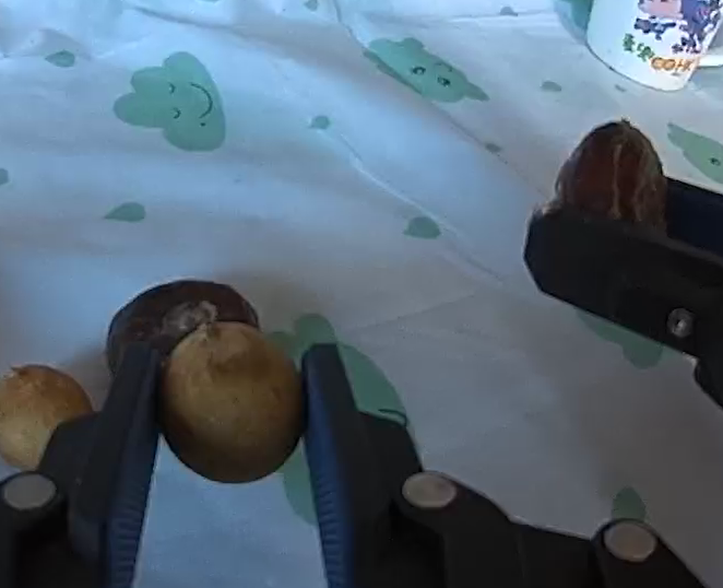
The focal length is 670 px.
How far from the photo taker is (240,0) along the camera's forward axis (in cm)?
31.4

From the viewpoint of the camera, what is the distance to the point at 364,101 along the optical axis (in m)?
0.27

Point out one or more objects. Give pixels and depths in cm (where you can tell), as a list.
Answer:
- round tan fruit [234, 409]: 10.7 cm
- dark brown fruit [179, 314]

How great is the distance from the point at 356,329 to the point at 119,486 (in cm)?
11.9

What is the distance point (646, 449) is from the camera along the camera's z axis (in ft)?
0.61

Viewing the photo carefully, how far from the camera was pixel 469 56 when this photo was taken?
0.34 metres

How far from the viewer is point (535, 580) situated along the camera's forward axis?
0.08m

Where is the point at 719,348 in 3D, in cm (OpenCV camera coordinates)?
(6.0, 1.1, 10.0)

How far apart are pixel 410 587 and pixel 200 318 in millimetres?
98

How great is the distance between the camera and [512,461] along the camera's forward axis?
0.17 metres

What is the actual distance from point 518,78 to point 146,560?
0.29 metres

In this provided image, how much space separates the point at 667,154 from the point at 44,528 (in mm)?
323

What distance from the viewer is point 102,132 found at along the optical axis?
9.22 inches

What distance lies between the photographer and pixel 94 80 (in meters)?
0.26

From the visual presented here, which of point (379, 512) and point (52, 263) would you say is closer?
point (379, 512)

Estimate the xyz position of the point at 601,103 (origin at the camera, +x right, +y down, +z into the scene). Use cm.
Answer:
(13.2, -9.7, 33.4)

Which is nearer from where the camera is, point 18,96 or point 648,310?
point 648,310

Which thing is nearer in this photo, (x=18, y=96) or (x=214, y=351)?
(x=214, y=351)
